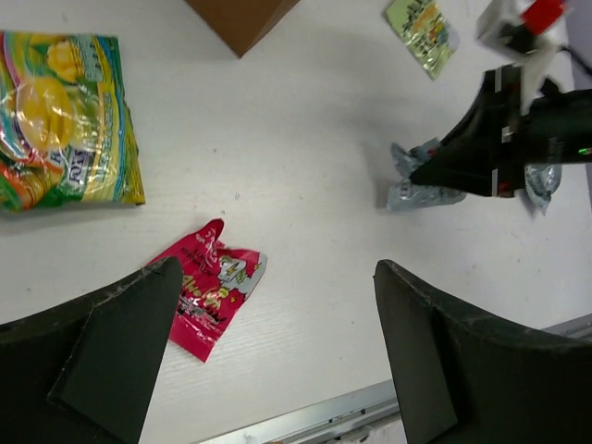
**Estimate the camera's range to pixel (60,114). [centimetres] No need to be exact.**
Approximately 25 centimeters

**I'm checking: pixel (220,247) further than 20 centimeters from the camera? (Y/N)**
Y

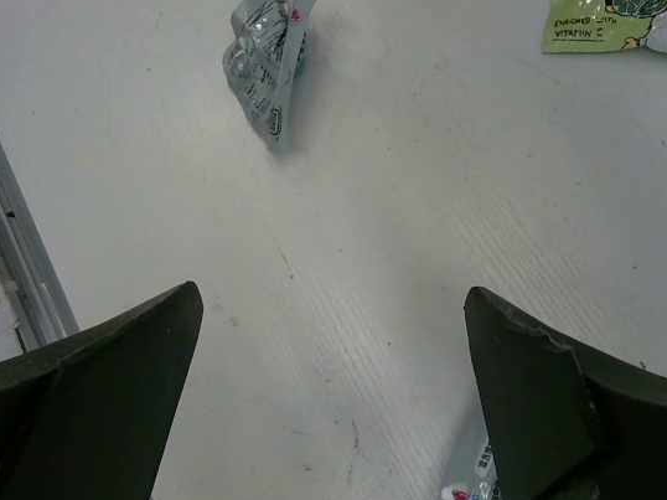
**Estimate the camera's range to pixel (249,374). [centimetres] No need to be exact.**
Approximately 31 centimeters

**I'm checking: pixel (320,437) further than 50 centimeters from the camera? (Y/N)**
N

